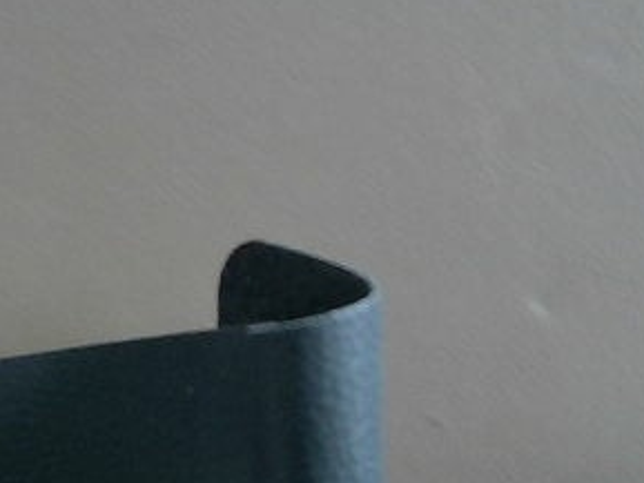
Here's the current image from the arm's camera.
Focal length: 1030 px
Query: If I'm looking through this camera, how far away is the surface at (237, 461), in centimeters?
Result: 15.7
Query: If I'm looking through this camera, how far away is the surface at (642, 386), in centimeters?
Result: 17.3
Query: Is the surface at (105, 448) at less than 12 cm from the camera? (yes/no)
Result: No
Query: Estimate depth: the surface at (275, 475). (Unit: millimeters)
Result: 157
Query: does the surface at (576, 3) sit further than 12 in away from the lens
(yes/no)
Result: No
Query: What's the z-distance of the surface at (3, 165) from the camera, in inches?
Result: 6.8
